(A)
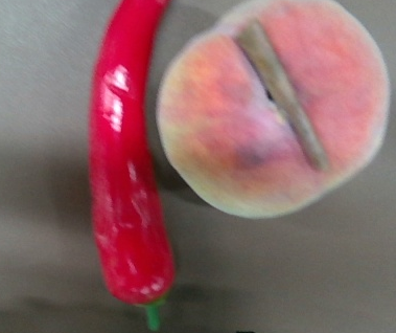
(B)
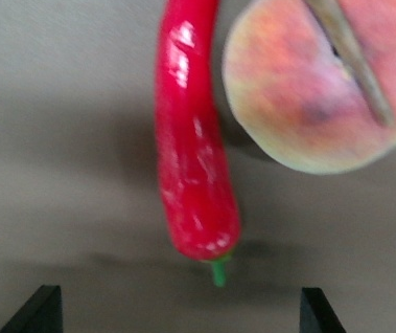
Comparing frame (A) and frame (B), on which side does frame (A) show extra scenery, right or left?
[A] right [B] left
[A] right
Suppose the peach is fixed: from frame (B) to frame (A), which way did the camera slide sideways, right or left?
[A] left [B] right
[B] right
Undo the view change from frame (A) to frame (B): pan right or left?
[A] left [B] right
[B] right
